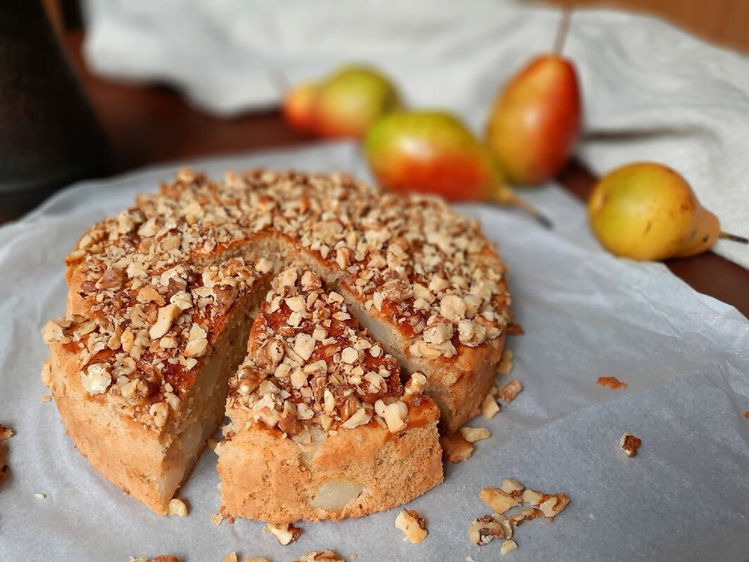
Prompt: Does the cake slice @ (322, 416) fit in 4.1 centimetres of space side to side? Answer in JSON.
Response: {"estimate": false}

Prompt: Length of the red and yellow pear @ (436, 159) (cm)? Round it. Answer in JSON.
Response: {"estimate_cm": 11}

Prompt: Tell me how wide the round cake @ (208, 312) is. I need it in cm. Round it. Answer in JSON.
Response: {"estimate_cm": 19}

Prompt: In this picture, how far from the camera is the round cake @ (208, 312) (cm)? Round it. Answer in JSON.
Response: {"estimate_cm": 42}

